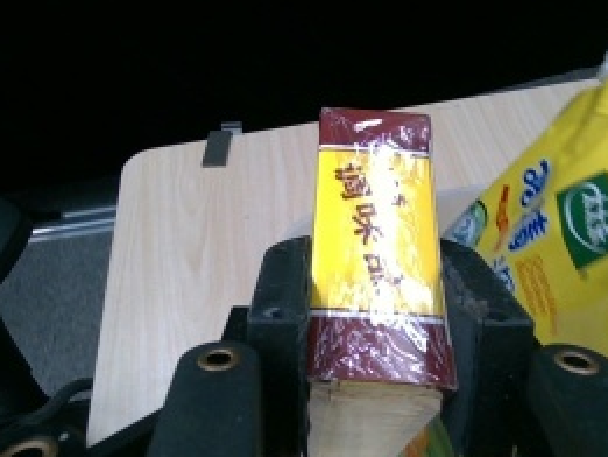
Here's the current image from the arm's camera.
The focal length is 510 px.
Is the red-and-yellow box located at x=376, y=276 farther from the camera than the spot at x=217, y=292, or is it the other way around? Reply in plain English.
I'd go with the spot at x=217, y=292.
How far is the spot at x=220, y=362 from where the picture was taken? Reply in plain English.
Roughly 7.1 centimetres.
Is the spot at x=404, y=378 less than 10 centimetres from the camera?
yep
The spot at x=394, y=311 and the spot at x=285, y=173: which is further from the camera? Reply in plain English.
That would be the spot at x=285, y=173.
